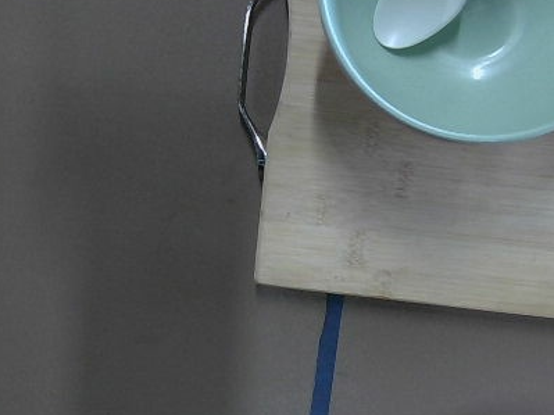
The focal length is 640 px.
Prompt: Find out if pixel (x=68, y=376) is farther than 10 cm from the camera
Response: yes

Prompt: How far away does pixel (x=322, y=405) sit from the point where this was shot? No need to be exact.
Response: 35 cm

Prompt: Distance of pixel (x=218, y=129) from the lens? No need to be exact.
Response: 34 cm

Prompt: Pixel (x=218, y=129) to pixel (x=208, y=146), how far? No need to be exact.
Response: 1 cm

Prompt: Along the optical axis, what's the offset from pixel (x=449, y=15) to pixel (x=208, y=146)? No need to be exact.
Response: 5 cm

Prompt: What distance separates pixel (x=476, y=14) from the camera? No need to be exact.
Response: 30 cm

Prompt: What distance separates pixel (x=315, y=32) from the camera? No need to be exact.
Response: 33 cm

